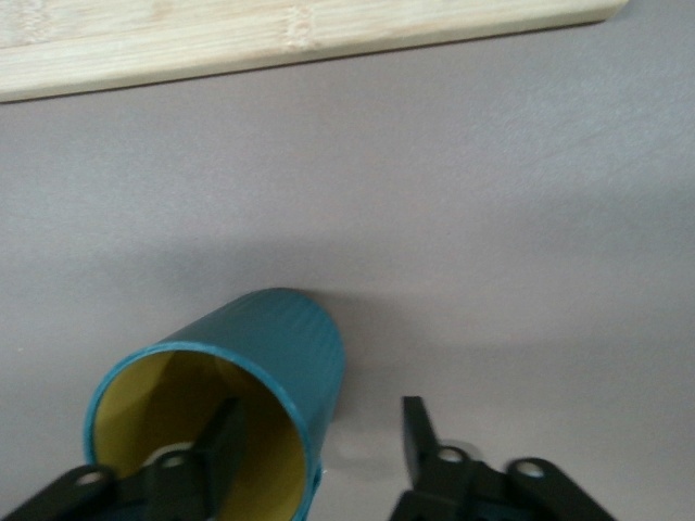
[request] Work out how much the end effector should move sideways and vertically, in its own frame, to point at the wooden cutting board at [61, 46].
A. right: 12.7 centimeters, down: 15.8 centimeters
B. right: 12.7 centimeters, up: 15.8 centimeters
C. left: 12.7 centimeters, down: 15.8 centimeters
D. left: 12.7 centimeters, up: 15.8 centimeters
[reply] D
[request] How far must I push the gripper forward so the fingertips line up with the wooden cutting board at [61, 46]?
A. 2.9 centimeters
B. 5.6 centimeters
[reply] B
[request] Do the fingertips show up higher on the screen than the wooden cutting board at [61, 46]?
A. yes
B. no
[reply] B
